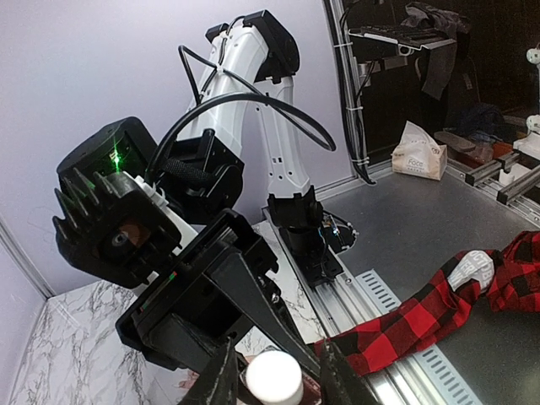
Of point x=445, y=106 and the plaid sleeve at x=405, y=325, the one farther from the camera is point x=445, y=106.
Out of point x=257, y=310 and point x=262, y=39, the one further from the camera is point x=262, y=39.
Measured point to point, the plaid sleeve at x=405, y=325 and point x=143, y=378 are 41.9 cm apart.
